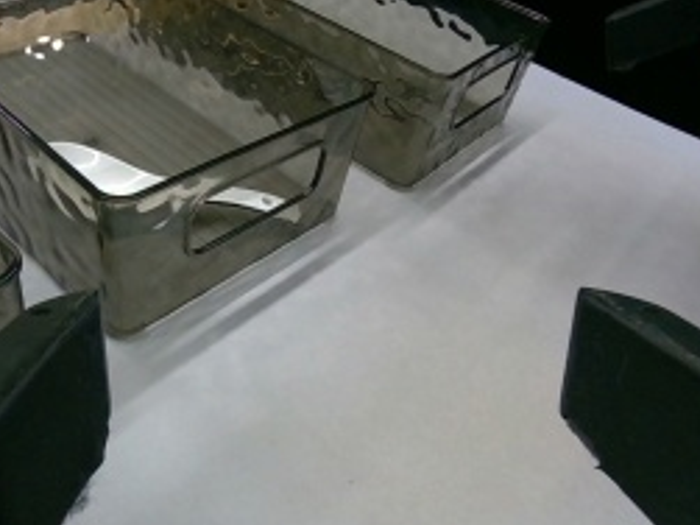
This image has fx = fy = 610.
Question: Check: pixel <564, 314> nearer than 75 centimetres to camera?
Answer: yes

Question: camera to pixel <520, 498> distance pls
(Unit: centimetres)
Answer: Around 24.0 centimetres.

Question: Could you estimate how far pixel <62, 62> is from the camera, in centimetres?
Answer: It's about 39.6 centimetres away.

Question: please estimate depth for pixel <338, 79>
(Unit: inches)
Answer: Approximately 12.0 inches.

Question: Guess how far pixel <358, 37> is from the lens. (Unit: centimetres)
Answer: 34.1 centimetres.

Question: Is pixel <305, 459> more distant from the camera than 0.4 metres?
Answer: no

